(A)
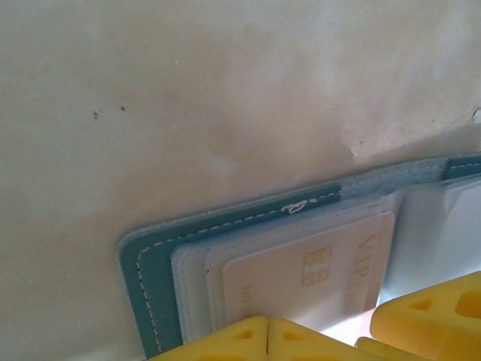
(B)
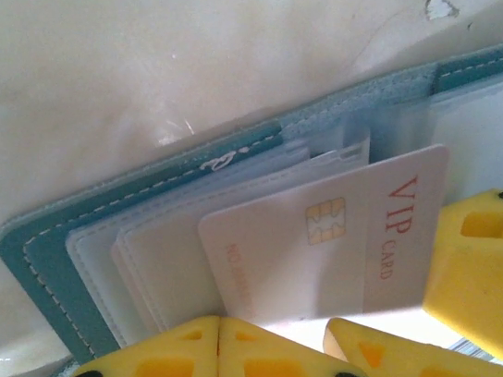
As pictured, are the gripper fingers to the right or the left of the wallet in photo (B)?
Right.
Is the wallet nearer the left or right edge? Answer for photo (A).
Right.
